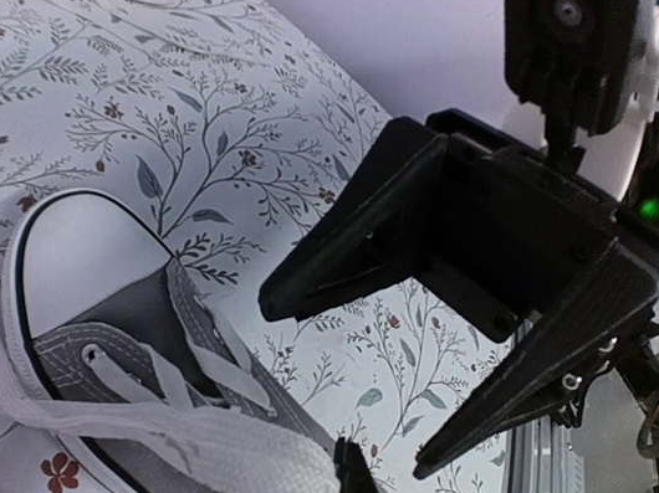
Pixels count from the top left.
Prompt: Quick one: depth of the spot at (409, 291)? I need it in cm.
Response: 35.2 cm.

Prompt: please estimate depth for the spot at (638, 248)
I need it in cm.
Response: 9.9 cm.

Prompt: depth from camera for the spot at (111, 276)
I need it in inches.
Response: 5.7 in.

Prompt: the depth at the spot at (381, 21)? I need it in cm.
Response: 52.5 cm.

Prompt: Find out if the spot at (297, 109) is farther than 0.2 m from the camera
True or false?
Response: True.

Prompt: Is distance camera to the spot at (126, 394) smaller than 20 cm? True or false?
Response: True.

